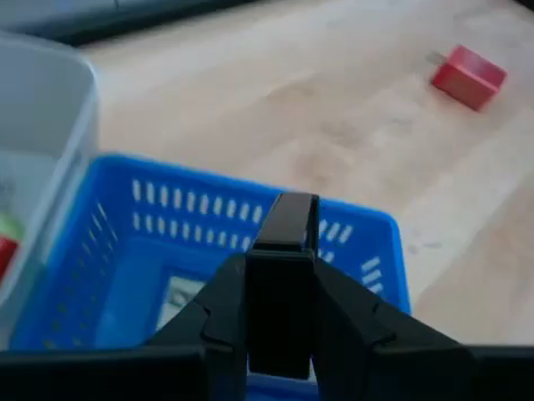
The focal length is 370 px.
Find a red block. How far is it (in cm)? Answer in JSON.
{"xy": [468, 78], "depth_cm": 34.2}
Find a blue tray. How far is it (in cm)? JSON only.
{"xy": [164, 217], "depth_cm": 20.3}
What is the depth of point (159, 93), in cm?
28.5
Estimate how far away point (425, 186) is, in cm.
28.5
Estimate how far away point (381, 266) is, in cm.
18.2
